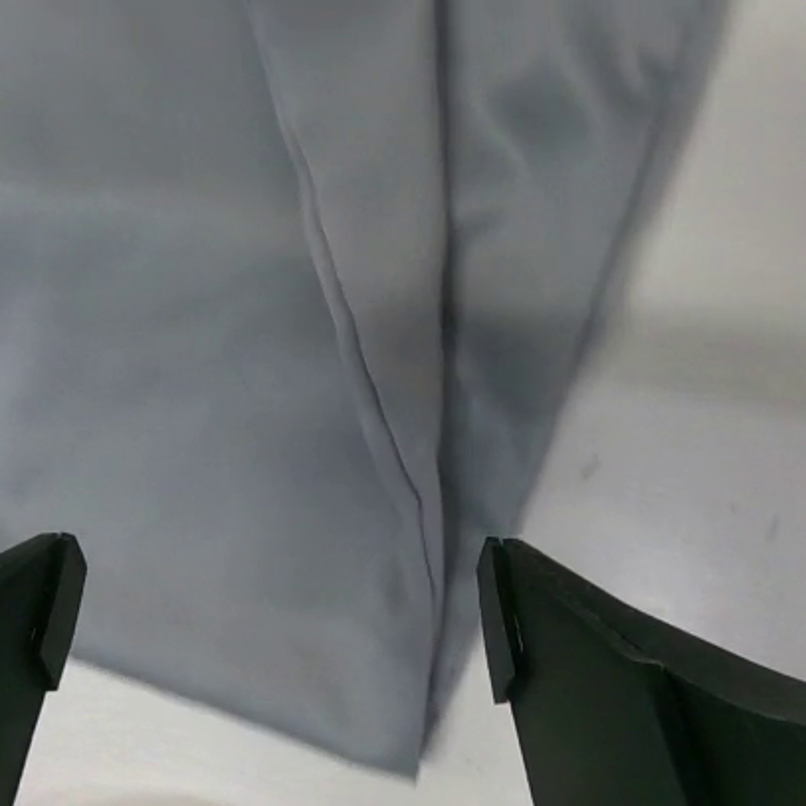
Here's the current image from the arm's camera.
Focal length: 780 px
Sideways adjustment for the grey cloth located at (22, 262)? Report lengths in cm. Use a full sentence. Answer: Taken left-right from the claw, the grey cloth located at (22, 262) is located 7.5 cm left.
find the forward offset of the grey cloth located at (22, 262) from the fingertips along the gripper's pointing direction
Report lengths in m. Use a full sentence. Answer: Ignoring sideways offset, the grey cloth located at (22, 262) is ahead of the fingertips along the approach axis by 0.101 m.
